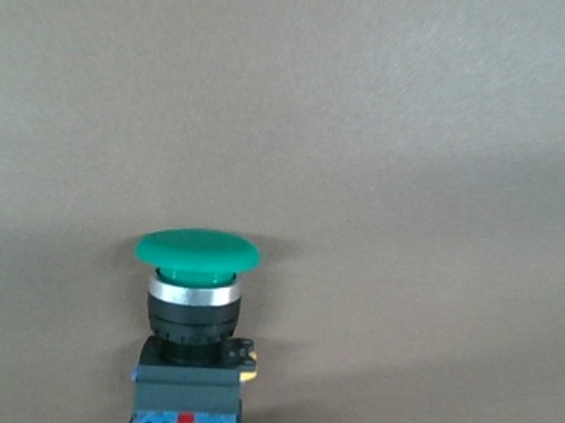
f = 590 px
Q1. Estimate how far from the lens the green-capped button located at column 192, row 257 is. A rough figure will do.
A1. 18 centimetres

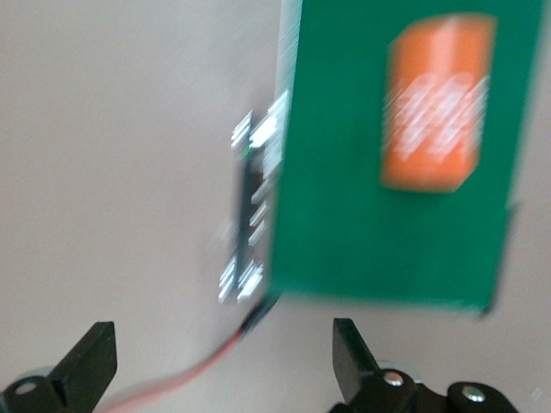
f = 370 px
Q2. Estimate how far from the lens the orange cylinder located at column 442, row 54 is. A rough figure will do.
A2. 20 centimetres

